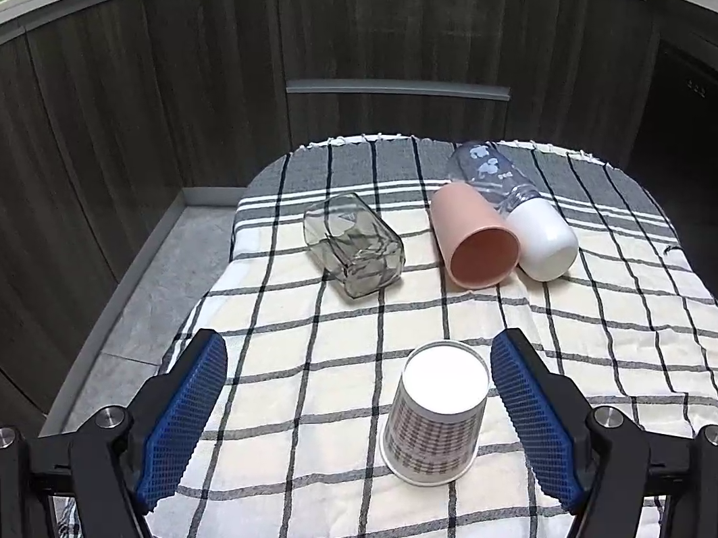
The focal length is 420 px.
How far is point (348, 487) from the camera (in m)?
0.246
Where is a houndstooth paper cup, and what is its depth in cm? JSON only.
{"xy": [429, 441], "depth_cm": 21.6}
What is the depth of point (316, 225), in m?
0.472
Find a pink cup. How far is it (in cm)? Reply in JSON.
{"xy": [481, 250], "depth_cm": 40.6}
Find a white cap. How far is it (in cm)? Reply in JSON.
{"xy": [549, 244], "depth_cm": 37.0}
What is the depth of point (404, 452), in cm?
23.6
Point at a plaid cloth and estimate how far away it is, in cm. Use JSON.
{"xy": [286, 533], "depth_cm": 21.5}
